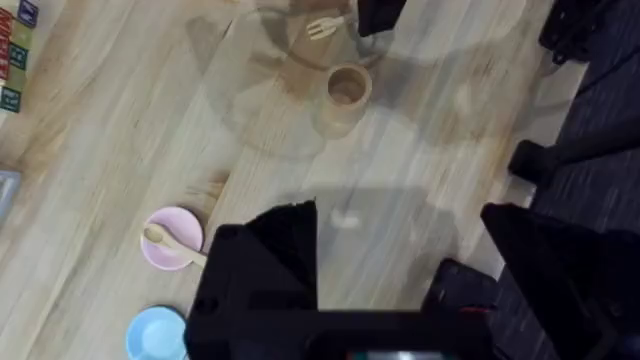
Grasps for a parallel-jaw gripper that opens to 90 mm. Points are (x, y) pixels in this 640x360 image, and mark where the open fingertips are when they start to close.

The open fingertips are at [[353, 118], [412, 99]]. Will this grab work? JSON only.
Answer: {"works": false, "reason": "finger_hits_object"}

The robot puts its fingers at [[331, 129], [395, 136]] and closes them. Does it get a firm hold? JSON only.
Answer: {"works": false, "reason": "misses"}

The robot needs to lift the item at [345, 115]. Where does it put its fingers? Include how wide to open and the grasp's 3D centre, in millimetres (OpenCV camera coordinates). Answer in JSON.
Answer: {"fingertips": [[315, 92], [378, 97]], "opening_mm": 77, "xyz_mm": [36, -108, 444]}

